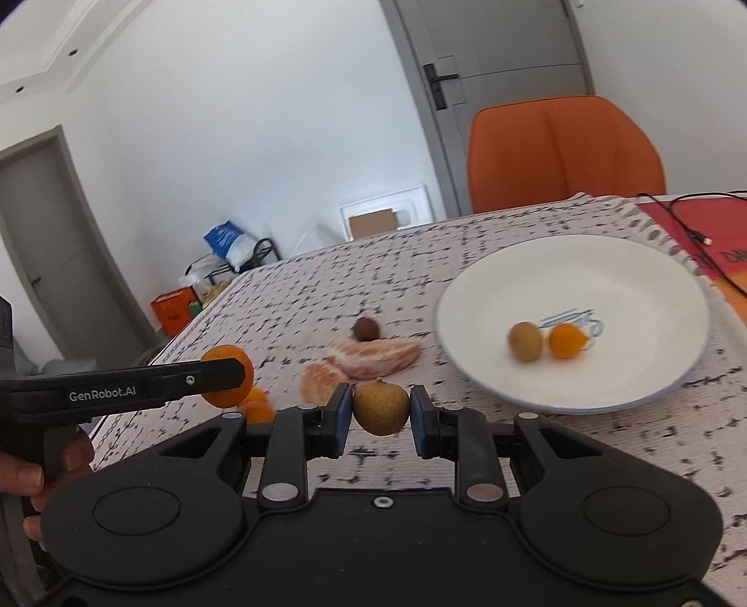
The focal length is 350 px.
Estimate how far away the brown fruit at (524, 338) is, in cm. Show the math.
Real size ≈ 2.8 cm
Edges: (521, 321), (530, 362)
Apparent size = √((530 - 521)² + (362 - 321)²) = 42 px
Distance from the camera = focal length · real size / apparent size = 350 · 2.8 / 42 = 23.3 cm
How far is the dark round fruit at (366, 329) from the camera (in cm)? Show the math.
Real size ≈ 2.6 cm
Edges: (352, 329), (381, 329)
Apparent size = 381 - 352 = 29 px
Distance from the camera = focal length · real size / apparent size = 350 · 2.6 / 29 = 31.4 cm
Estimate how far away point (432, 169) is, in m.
1.624
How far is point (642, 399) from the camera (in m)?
0.133
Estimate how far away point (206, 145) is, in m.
1.711
